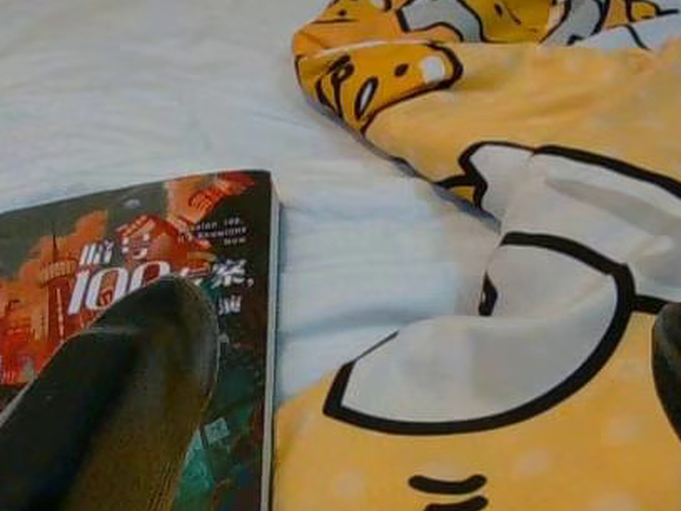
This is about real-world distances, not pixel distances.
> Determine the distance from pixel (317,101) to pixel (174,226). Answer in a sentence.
As the crow flies, pixel (317,101) to pixel (174,226) is 166 millimeters.
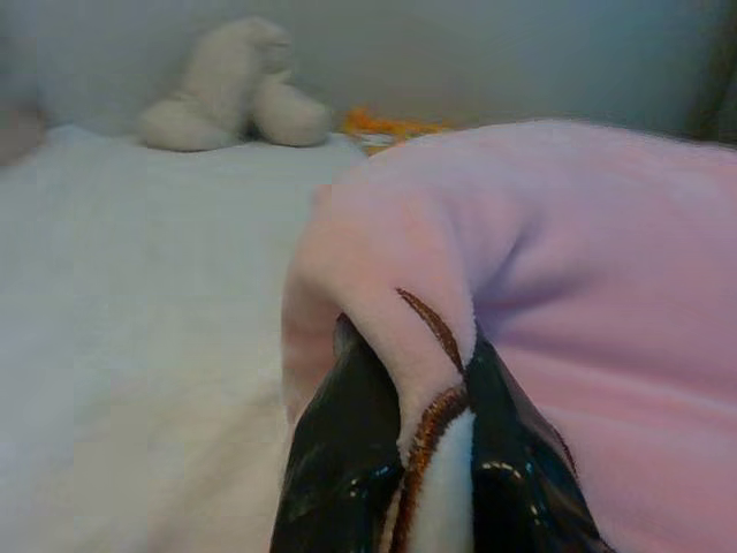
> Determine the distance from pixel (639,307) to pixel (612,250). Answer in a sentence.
As the crow flies, pixel (639,307) to pixel (612,250) is 14 millimeters.
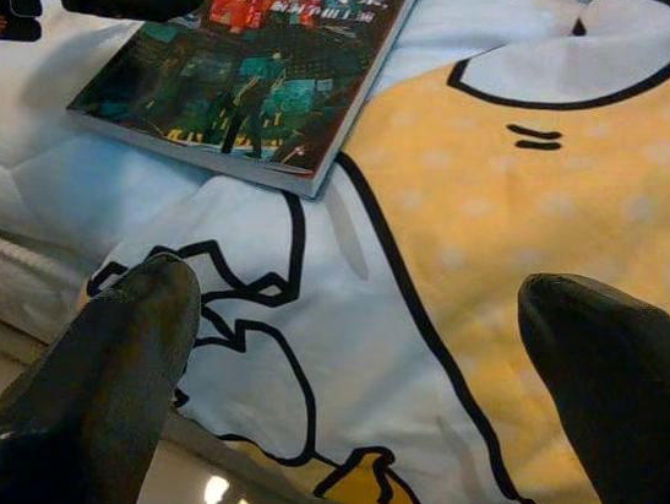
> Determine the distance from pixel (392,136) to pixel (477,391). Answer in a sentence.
As the crow flies, pixel (392,136) to pixel (477,391) is 120 millimeters.
